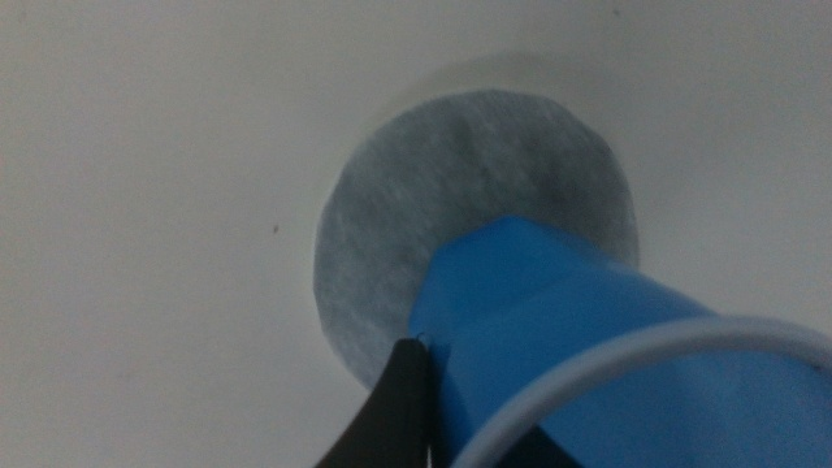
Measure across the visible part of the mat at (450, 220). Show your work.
Real span ≈ 9.0 cm
Edges: (313, 284), (608, 147)
Span in pixels = √((608 - 313)² + (284 - 147)²) = 325 px
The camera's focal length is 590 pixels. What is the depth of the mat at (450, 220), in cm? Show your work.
Distance = focal length · real span / span in pixels = 590 · 9.0 / 325 = 16.3 cm
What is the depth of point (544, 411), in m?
0.141
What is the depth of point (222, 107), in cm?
14.4
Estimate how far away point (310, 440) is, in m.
0.165
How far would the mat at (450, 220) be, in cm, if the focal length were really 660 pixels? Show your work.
Distance = focal length · real span / span in pixels = 660 · 9.0 / 325 = 18.3 cm
